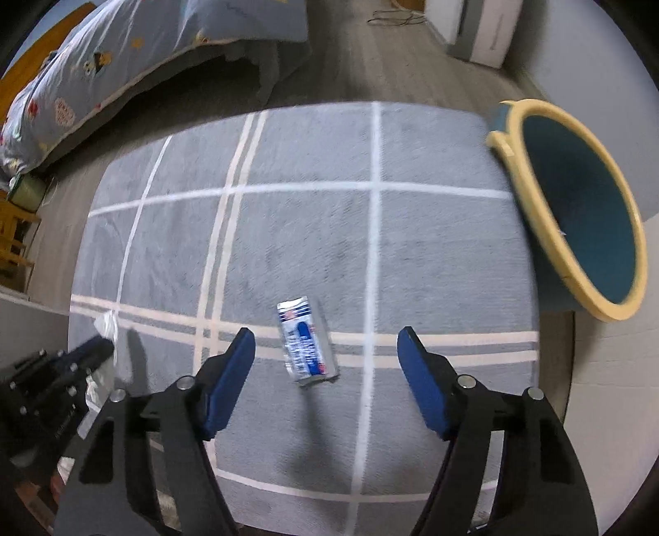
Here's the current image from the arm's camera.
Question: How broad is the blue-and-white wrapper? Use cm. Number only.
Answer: 3.2

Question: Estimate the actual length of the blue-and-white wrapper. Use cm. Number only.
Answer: 5.9

